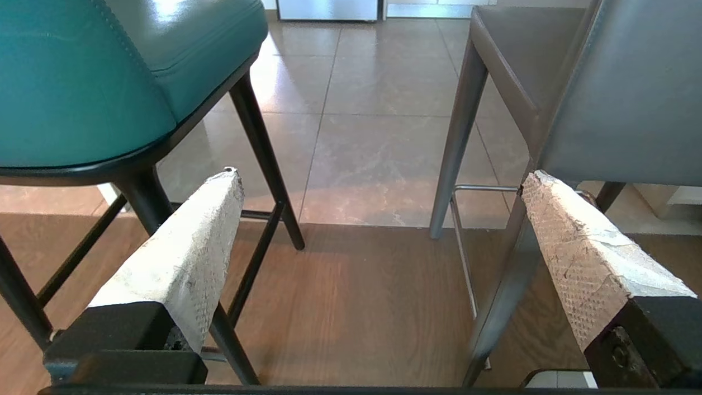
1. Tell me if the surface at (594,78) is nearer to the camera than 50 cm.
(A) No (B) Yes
(B) Yes
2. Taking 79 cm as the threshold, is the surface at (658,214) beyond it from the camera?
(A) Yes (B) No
(A) Yes
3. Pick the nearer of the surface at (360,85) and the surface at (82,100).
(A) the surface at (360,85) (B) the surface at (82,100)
(B) the surface at (82,100)
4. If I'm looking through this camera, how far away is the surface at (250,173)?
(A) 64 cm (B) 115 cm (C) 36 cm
(B) 115 cm
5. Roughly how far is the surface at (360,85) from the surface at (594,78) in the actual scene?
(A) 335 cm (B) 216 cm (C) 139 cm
(C) 139 cm
